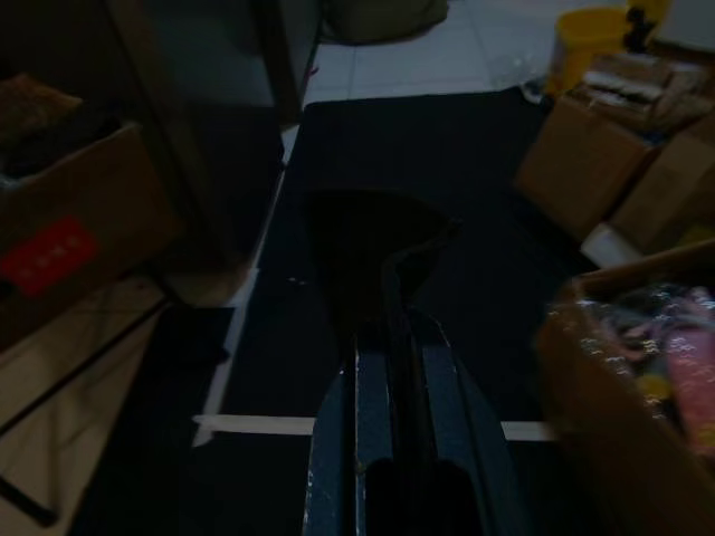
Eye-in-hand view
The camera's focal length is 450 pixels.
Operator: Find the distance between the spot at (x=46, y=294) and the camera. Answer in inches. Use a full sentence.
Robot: The z-distance from the camera to the spot at (x=46, y=294) is 22.3 in.
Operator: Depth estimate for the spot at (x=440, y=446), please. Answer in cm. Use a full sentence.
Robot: Relative to the camera, the spot at (x=440, y=446) sits at a depth of 6.7 cm.
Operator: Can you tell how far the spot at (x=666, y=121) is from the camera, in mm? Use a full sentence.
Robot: Measured from the camera, the spot at (x=666, y=121) is 842 mm away.
